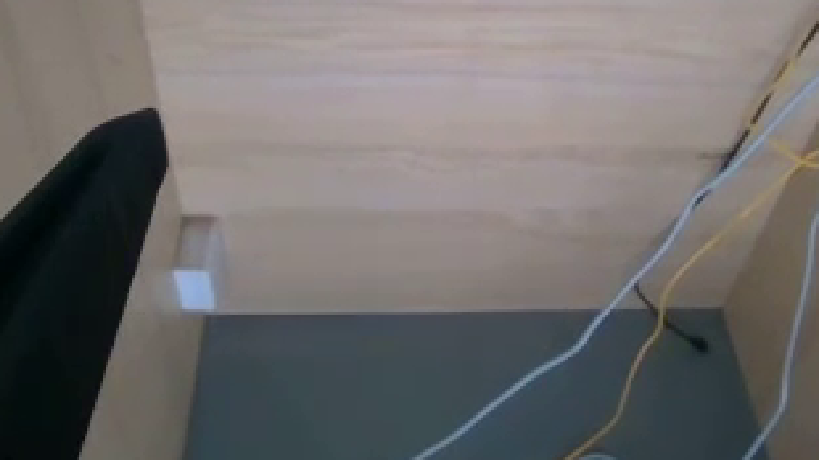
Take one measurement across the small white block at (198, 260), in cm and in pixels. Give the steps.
True size ≈ 11.5 cm
Edge pixels: (198, 218), (198, 310)
Size in pixels = 310 - 218 = 92 px
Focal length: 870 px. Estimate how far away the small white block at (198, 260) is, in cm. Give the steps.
Depth = focal length × true size / size in pixels = 870 × 11.5 / 92 = 108.8 cm
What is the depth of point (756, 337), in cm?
118.9
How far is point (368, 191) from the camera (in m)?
1.084
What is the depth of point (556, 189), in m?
1.102
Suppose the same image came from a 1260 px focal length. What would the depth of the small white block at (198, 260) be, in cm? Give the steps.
Depth = focal length × true size / size in pixels = 1260 × 11.5 / 92 = 157.5 cm
